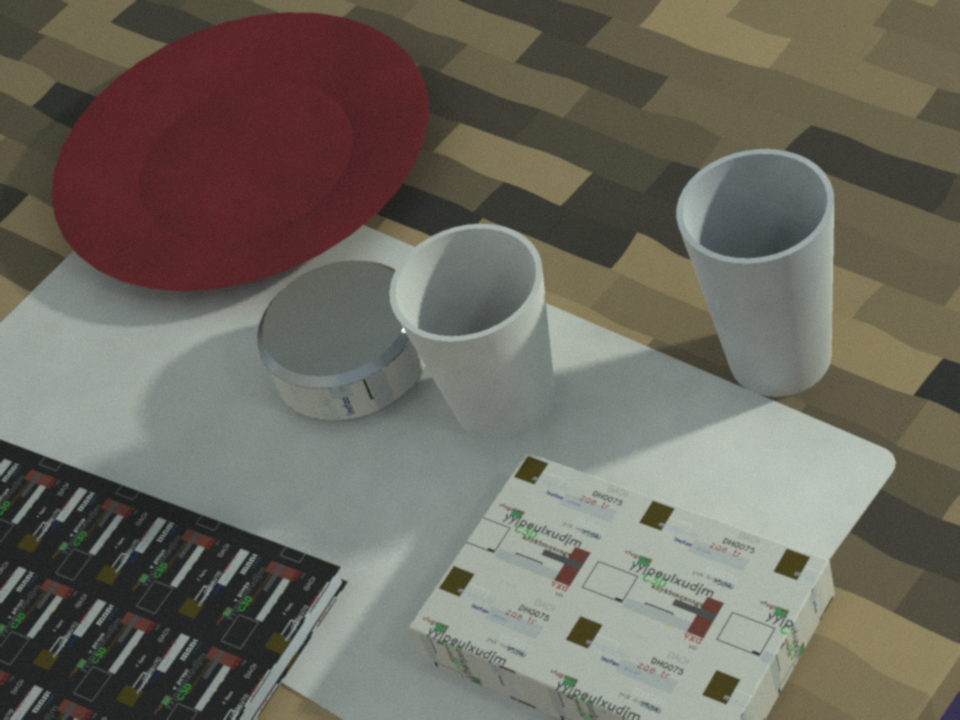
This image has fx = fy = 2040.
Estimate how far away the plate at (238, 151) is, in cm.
115.5
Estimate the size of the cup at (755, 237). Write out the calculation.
Physical size ≈ 12.0 cm
Opposite edges: (755, 150), (755, 392)
Size in the image = 392 − 150 = 242 px
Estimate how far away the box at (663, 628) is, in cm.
91.9
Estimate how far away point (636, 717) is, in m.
0.854
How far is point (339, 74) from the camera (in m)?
1.194
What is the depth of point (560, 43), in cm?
118.4
